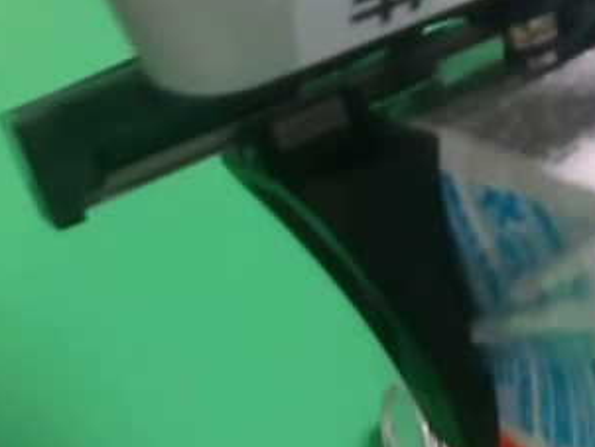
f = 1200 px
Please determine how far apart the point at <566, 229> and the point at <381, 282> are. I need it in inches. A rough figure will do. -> 2 inches
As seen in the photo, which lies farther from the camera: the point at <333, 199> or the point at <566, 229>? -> the point at <333, 199>
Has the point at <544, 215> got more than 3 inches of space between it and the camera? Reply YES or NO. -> YES
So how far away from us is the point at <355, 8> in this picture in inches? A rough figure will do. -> 5 inches
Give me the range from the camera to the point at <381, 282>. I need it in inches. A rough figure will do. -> 8 inches
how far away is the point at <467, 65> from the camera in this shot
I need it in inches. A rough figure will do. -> 8 inches
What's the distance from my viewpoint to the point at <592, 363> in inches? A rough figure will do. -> 7 inches
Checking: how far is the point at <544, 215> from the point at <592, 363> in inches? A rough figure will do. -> 1 inch
